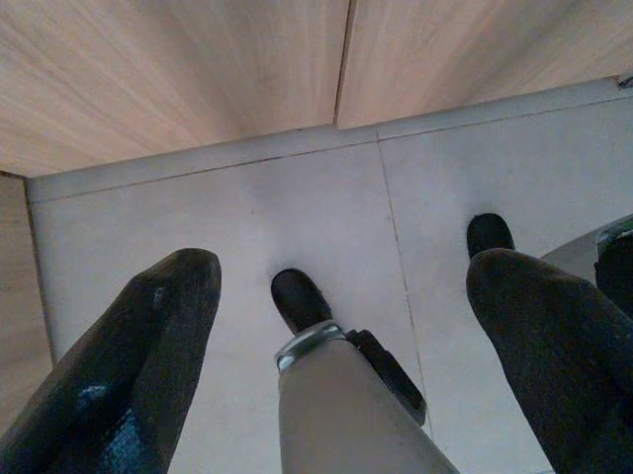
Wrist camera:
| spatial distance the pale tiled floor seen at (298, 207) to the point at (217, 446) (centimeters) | 40.7 |
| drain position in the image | not visible |
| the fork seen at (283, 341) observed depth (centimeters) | not in the image |
